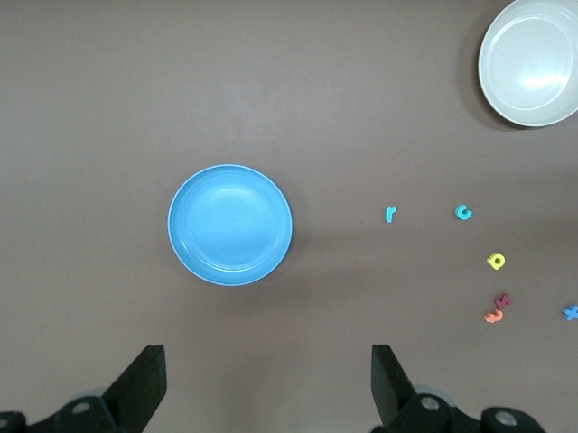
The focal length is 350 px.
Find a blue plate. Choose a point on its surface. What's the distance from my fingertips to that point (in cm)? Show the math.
Where the fingertips would meet: at (269, 352), depth ≈ 16.4 cm
Blue plate: at (230, 225), depth ≈ 57.5 cm
Ahead = object depth − fingertip depth = 57.5 − 16.4 = 41.1 cm
Right of the fingertips ≈ -9.0 cm
Down from the fingertips ≈ -5.5 cm
Distance = √(ahead² + right² + down²) = √(41.1² + (-9.0)² + (-5.5)²) = 42.4 cm
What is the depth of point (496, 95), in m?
0.555
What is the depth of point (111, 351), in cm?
60.9
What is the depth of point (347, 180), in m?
0.578
